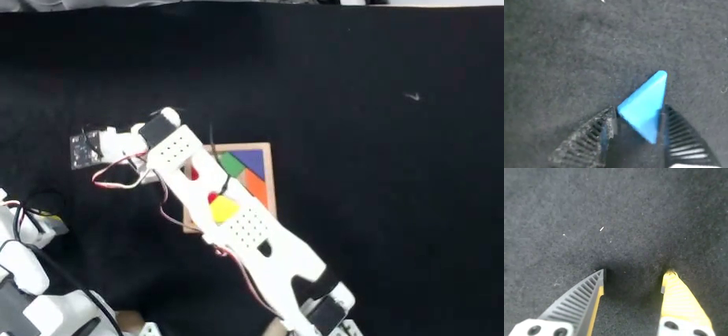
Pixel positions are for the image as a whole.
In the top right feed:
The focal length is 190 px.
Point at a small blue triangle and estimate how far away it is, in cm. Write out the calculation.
Pixel: (644, 103)
Opposite edges: (624, 100), (661, 107)
Size in pixels = √((661 − 624)² + (107 − 100)²) = 38 px
True size ≈ 2.4 cm
Depth = focal length × true size / size in pixels = 190 × 2.4 / 38 = 12.0 cm
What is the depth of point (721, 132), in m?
0.147
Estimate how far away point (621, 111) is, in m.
0.116
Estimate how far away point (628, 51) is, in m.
0.110
